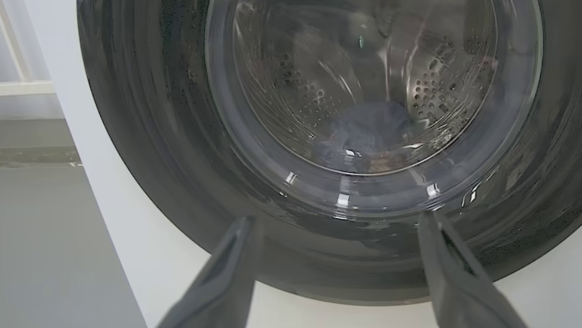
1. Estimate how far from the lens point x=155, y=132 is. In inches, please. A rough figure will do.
14 inches
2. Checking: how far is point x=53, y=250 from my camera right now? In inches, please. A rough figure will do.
35 inches
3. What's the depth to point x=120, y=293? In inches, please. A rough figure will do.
30 inches
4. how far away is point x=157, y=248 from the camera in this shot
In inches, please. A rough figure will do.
18 inches
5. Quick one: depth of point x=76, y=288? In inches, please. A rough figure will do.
31 inches
